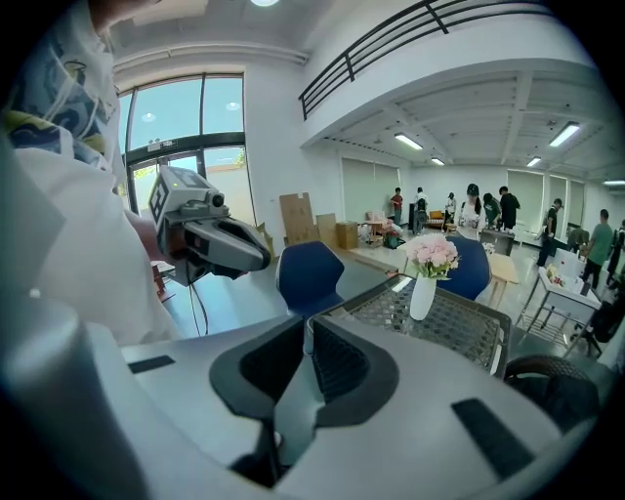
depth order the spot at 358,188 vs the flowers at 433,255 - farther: The spot at 358,188.
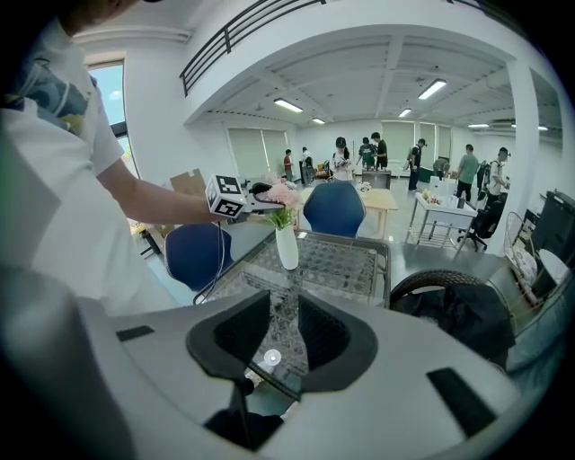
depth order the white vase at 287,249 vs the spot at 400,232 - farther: The spot at 400,232.
